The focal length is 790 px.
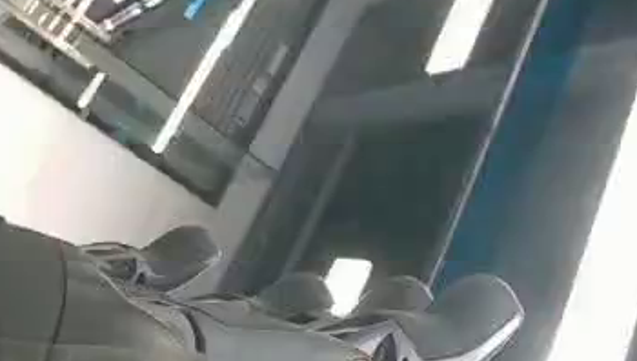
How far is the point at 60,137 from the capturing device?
11.355 ft

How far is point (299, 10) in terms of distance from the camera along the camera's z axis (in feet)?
13.48

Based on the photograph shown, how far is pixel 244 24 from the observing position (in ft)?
12.95

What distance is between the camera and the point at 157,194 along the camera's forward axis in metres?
3.75

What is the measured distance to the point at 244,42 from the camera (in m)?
3.96

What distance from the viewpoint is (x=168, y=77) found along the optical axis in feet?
12.40

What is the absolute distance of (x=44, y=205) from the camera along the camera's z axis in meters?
3.46

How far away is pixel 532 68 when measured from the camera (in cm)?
282.0
